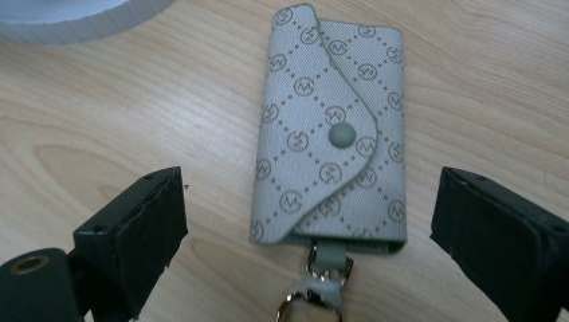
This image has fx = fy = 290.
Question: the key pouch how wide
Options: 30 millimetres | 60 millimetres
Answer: 60 millimetres

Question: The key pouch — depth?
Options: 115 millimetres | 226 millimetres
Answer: 115 millimetres

